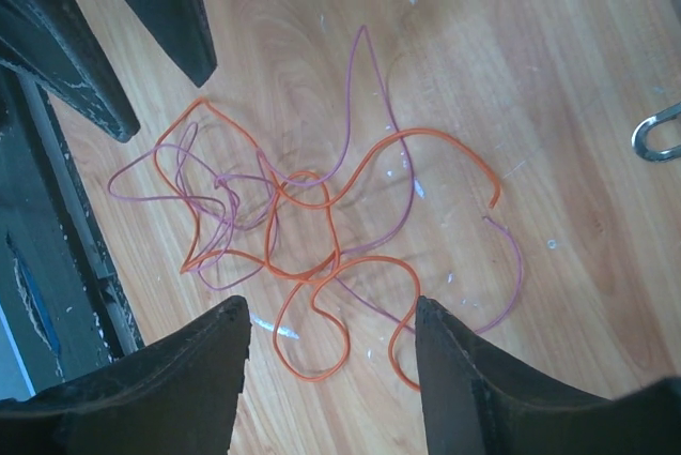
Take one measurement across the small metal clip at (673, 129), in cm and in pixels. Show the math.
Physical span ≈ 1.5 cm
Edges: (668, 109), (680, 156)
Span in the image = √((680 − 668)² + (156 − 109)²) = 49 px
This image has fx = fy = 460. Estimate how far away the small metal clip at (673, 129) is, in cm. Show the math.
Depth = focal length × physical span ÷ span in the image = 460 × 1.5 ÷ 49 = 14.1 cm
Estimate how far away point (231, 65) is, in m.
0.218
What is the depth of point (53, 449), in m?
0.051
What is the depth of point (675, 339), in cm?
14.9
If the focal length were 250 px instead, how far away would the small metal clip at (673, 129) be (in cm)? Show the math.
Depth = focal length × physical span ÷ span in the image = 250 × 1.5 ÷ 49 = 7.7 cm
